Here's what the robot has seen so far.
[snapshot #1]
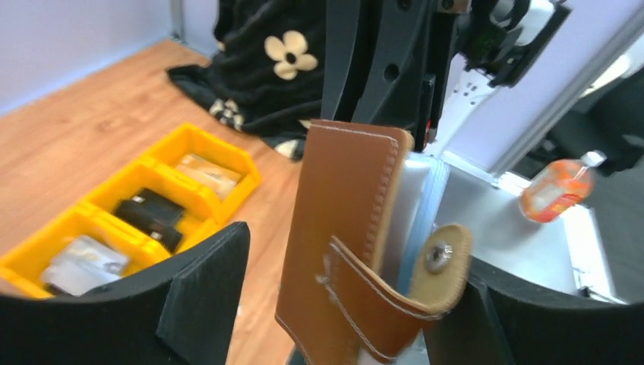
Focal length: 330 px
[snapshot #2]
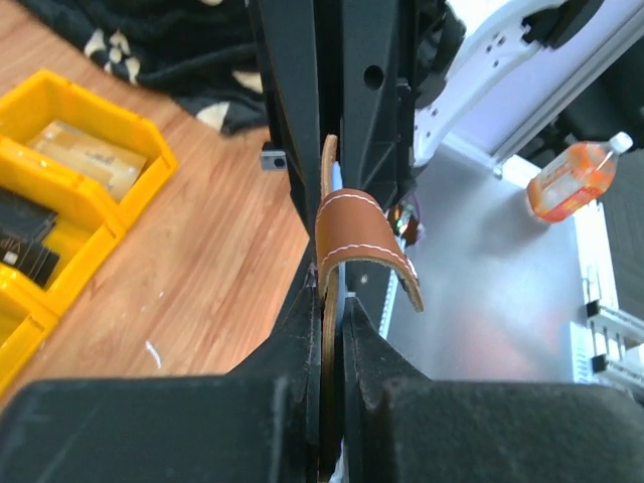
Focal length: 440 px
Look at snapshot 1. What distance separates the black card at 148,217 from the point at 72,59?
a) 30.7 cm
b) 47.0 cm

b

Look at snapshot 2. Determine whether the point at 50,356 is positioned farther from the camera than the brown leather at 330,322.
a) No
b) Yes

b

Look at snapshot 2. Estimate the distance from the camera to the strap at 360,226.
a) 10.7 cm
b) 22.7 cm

a

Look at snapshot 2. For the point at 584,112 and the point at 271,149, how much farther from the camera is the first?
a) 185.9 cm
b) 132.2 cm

a

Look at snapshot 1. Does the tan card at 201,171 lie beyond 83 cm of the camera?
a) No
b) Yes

a

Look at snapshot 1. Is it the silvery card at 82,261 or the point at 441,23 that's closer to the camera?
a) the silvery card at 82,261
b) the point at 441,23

b

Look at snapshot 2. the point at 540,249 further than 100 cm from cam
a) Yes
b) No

b

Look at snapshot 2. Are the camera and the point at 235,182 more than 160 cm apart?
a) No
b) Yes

a

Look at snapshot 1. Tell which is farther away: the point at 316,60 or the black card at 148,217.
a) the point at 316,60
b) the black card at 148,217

a

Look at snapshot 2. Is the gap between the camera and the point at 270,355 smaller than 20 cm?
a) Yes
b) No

a

